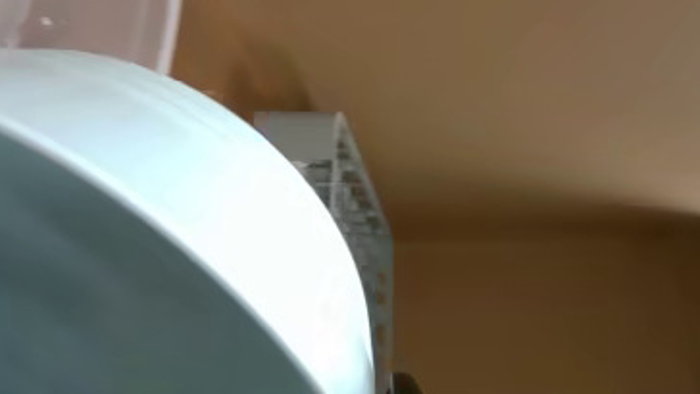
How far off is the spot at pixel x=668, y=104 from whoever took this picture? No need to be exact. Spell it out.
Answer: Seven hundred eighty-five millimetres
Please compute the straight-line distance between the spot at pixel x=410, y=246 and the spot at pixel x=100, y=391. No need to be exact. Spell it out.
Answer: One thousand one hundred nineteen millimetres
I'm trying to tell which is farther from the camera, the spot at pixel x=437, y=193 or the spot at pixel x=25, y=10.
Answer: The spot at pixel x=437, y=193
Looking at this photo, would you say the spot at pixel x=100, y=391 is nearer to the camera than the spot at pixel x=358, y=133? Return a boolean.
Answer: True
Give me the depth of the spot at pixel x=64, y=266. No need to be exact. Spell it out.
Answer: One hundred thirty-five millimetres
